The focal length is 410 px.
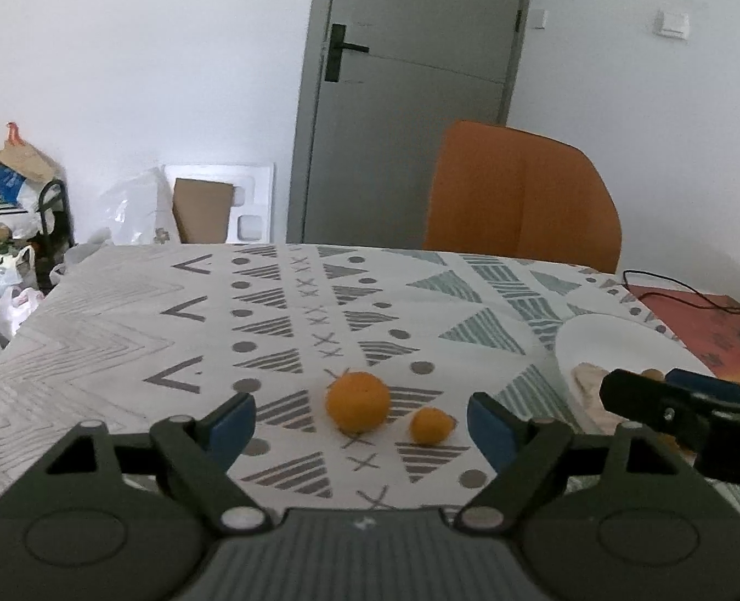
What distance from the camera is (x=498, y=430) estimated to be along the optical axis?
117mm

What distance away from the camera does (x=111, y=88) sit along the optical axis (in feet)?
3.839

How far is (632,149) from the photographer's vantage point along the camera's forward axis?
0.941 m

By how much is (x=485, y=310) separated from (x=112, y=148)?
1.565 metres

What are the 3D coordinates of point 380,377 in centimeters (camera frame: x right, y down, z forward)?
(0.7, 5.2, 27.6)

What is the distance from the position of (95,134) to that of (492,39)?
5.385 ft

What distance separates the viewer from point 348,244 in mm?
1725

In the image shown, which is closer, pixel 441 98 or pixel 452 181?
pixel 452 181

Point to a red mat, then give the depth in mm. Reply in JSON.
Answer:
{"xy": [697, 325], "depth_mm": 466}

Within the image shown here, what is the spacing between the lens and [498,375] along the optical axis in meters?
0.300

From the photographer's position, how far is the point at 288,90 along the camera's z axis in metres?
1.358

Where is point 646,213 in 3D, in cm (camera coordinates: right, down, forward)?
(75.9, -23.9, 91.6)

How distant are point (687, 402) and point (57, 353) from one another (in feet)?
1.248

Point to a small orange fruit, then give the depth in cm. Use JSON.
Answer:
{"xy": [429, 425], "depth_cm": 23.5}

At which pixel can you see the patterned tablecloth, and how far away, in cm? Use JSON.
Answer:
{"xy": [148, 320], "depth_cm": 29.7}

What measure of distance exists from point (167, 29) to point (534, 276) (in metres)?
1.495

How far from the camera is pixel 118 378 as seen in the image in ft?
0.780

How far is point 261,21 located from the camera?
3.914 feet

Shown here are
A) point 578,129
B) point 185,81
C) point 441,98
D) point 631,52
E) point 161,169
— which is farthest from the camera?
point 441,98

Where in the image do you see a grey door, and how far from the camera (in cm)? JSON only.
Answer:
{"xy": [412, 84], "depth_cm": 142.9}

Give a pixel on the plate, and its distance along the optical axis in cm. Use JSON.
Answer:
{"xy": [615, 342], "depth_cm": 33.2}

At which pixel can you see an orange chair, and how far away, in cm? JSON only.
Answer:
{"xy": [521, 194], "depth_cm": 75.8}
